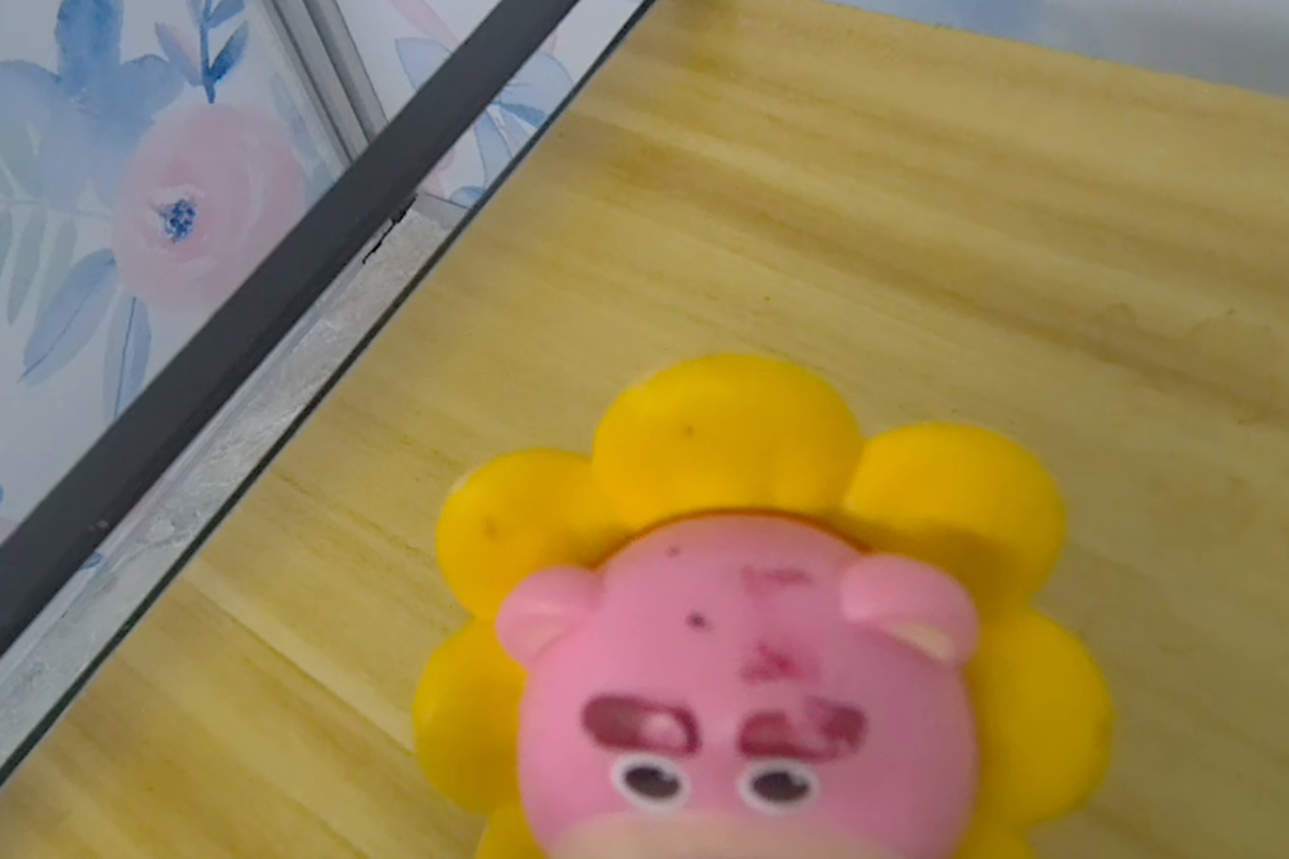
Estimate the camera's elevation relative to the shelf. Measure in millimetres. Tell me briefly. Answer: The lens's height over the shelf is 122 millimeters.
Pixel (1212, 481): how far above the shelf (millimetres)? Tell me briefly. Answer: Pixel (1212, 481) is 0 millimeters above the shelf.
